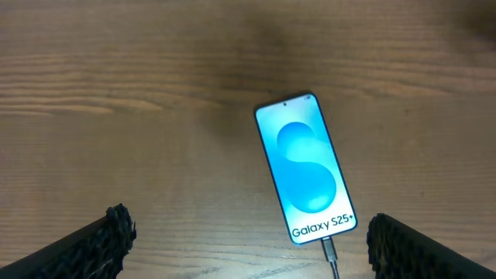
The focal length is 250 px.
Question: What's the distance to the phone from the camera position? Measure in mm.
Answer: The camera is 281 mm from the phone.

Question: Before I do anything, I need to know how wide the phone is. Measure in mm.
Answer: About 75 mm.

Question: The phone length? Measure in mm.
Answer: I'd guess 156 mm.

